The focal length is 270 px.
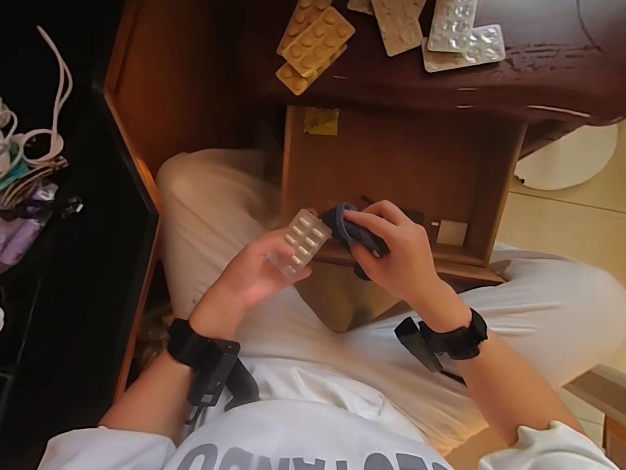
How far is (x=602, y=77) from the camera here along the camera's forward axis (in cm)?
31.4

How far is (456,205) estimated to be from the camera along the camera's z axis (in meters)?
0.525

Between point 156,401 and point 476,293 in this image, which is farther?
point 476,293

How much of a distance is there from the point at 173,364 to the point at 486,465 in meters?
0.363

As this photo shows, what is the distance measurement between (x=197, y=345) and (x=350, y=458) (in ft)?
0.629

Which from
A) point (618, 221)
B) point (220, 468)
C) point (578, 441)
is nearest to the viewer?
point (220, 468)

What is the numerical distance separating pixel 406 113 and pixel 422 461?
51.5 cm

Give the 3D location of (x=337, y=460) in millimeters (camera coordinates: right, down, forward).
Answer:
(22, 199, 239)

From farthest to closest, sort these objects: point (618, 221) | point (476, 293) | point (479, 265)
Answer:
point (618, 221), point (479, 265), point (476, 293)

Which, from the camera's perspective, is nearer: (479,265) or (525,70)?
(525,70)

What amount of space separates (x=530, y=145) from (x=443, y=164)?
0.130 metres

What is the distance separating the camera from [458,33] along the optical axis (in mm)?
322

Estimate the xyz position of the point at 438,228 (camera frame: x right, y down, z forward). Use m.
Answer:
(0.255, -0.013, 0.548)

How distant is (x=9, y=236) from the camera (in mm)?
342

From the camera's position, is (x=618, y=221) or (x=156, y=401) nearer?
(x=156, y=401)

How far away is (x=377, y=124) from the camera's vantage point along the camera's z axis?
54.1 centimetres

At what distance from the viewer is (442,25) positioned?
328mm

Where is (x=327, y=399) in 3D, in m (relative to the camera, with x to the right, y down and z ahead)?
(0.018, 0.200, 0.329)

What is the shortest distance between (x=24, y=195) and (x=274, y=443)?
42.1cm

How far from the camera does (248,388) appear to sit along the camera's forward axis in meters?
0.344

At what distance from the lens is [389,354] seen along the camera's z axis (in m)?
0.402

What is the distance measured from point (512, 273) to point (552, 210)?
484 mm

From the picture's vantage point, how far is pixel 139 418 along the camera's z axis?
0.941ft
